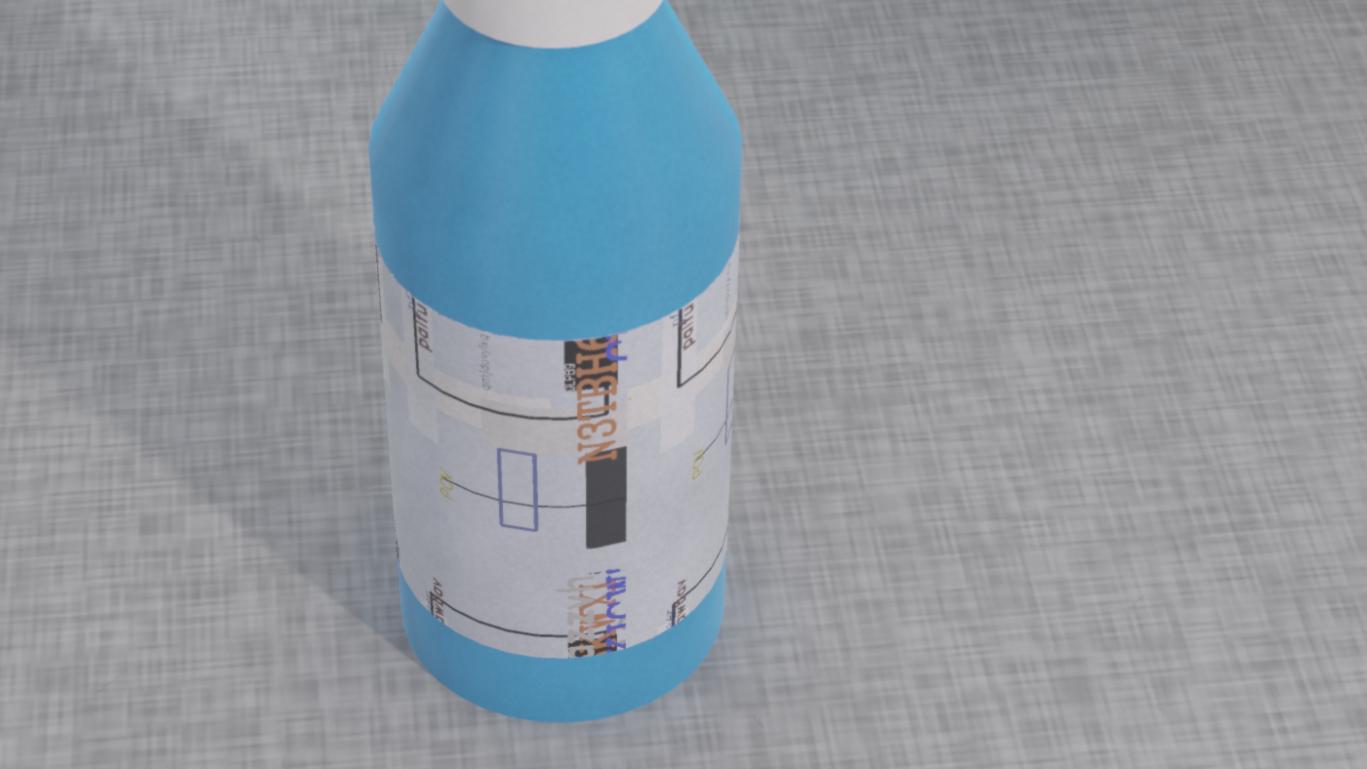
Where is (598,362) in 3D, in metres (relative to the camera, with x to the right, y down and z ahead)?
(-0.012, -0.003, 0.404)

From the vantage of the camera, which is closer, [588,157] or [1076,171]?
[588,157]

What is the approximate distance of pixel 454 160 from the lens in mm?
391

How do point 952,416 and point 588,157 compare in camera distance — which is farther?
point 952,416

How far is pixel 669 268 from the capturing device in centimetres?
39.9

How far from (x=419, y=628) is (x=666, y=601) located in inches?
1.59

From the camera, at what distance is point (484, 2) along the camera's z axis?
0.378 metres

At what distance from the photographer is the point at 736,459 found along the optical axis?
0.497 metres

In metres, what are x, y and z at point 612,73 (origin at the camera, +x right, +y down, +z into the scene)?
(-0.009, -0.040, 0.385)

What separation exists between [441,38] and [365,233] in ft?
0.488

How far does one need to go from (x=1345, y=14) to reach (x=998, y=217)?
3.80 inches

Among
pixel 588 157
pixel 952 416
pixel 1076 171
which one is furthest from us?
pixel 1076 171

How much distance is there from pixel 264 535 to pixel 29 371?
0.189 feet

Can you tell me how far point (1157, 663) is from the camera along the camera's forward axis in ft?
1.528

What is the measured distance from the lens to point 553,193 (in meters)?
0.388

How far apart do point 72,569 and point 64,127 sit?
11.3 centimetres

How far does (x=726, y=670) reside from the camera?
1.520ft

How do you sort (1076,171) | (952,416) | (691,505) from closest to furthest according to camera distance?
(691,505), (952,416), (1076,171)

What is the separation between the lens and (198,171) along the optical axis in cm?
54.8

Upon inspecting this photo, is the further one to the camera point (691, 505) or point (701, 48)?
point (701, 48)

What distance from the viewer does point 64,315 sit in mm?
519

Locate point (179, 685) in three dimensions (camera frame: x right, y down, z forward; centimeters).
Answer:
(-7.7, 4.6, 45.9)

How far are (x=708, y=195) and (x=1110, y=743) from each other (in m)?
0.115
